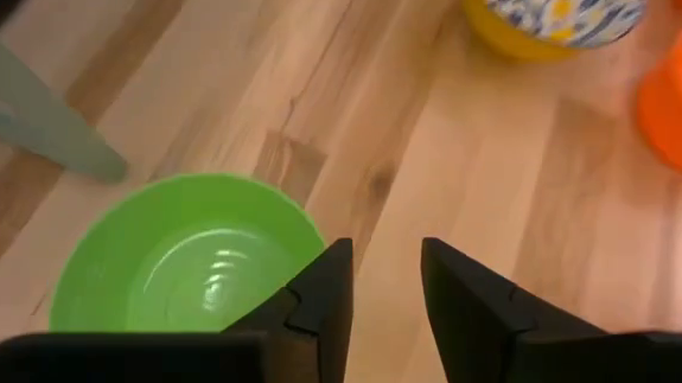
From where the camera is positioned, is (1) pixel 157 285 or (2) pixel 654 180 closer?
(1) pixel 157 285

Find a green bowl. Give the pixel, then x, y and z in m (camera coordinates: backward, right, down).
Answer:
[182, 259], at (-0.201, -0.082, 0.035)

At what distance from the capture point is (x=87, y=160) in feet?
0.704

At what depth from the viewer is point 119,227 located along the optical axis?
17.4 cm

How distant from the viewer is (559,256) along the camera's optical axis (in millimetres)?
234

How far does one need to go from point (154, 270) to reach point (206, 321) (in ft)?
0.121

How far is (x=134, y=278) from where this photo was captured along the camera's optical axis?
0.189m

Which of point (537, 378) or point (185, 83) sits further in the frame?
point (185, 83)

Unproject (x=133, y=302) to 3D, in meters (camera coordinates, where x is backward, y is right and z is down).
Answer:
(-0.190, -0.101, 0.054)

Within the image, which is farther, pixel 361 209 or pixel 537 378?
pixel 361 209

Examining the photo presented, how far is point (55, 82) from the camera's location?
0.233 metres

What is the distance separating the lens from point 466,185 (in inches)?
9.50

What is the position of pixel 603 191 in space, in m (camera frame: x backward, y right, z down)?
(-0.250, 0.176, 0.000)

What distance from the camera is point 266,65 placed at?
25.1cm

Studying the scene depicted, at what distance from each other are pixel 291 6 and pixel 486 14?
130 mm

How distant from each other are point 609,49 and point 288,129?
9.98 inches

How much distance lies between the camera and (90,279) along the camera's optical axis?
17.0 centimetres

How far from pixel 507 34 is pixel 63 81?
0.874 ft
